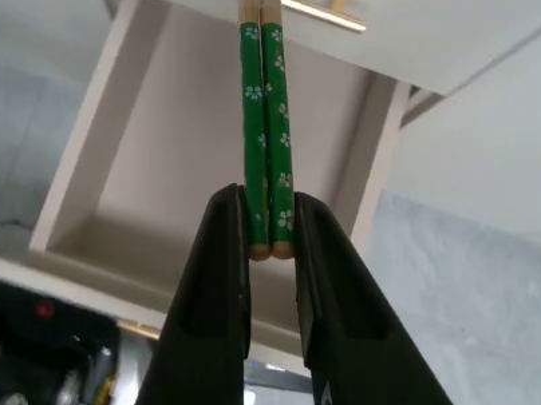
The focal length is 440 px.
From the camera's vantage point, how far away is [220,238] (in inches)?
4.23

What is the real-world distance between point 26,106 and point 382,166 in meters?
0.88

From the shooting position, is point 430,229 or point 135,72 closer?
point 135,72

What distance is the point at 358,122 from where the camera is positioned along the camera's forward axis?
66.5cm

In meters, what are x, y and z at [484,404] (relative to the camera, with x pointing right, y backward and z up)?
(0.498, -1.046, -0.475)

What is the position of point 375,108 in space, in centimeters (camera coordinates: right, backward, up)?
(14.0, -60.7, 12.6)

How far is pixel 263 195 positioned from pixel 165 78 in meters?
0.57

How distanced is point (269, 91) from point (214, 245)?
59 millimetres

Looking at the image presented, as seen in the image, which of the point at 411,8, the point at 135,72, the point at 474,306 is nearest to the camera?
the point at 411,8

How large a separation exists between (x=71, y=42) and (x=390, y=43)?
48.2 cm

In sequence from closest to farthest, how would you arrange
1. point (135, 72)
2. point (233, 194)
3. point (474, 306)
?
point (233, 194) < point (135, 72) < point (474, 306)

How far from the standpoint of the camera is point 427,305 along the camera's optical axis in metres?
1.04

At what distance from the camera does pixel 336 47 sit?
1.610ft

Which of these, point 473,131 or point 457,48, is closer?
point 457,48

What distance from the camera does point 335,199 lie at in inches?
25.12

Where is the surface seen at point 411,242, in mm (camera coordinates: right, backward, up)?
(328, -1052, -95)

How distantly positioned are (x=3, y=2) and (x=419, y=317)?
3.320 feet

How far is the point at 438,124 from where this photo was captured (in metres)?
0.62

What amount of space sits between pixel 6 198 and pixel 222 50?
677mm

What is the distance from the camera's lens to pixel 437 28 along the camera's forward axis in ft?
1.38

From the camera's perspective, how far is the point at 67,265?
0.47 meters

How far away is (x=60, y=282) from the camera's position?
1.377 feet
